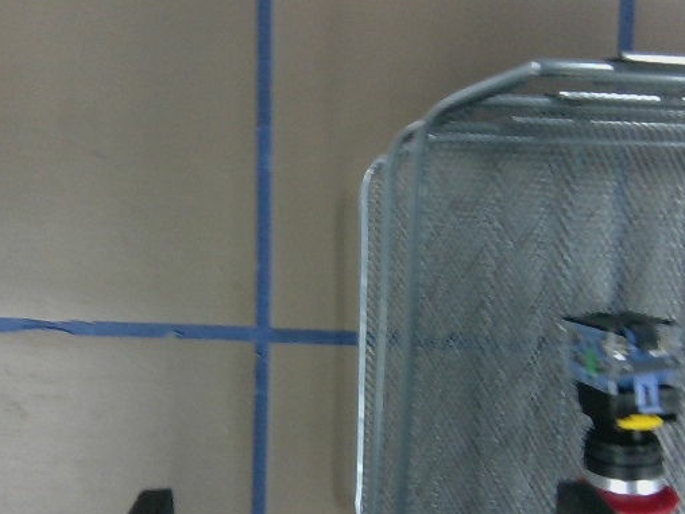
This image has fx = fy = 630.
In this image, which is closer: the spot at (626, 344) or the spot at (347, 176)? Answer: spot at (626, 344)
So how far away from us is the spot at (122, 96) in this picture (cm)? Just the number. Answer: 40.3
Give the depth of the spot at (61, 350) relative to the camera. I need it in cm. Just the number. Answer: 41.0
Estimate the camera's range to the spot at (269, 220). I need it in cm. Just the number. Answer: 41.2
